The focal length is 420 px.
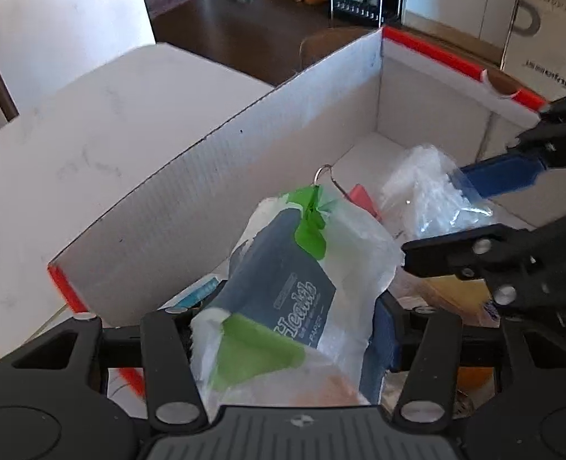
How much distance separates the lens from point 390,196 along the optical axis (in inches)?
7.37

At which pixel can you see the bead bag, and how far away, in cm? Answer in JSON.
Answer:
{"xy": [428, 187], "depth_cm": 18.0}

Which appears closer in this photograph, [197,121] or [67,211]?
[67,211]

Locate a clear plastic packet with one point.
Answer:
[300,287]

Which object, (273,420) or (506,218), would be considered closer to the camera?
(273,420)

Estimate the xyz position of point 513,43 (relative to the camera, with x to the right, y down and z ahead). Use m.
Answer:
(0.914, -0.724, 1.347)

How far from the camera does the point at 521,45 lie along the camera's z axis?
4.346ft

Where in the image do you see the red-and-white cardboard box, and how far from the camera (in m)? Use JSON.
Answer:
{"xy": [216, 159], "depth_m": 0.240}

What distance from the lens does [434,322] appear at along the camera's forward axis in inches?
3.82

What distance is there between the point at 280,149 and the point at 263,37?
1.87m

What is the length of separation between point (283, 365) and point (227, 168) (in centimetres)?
16.3

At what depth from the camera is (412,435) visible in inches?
2.20

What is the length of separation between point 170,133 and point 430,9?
179.2 centimetres

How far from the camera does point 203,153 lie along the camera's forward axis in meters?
0.23

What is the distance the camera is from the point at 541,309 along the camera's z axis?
93 millimetres

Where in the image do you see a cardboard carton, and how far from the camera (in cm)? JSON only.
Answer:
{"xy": [562, 37], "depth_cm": 116.7}

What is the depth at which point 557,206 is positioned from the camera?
262 millimetres

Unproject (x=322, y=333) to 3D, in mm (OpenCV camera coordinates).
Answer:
(12, 32, 126)

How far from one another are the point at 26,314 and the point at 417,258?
302mm

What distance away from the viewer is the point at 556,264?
9.6 cm

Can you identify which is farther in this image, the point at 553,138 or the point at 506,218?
the point at 506,218
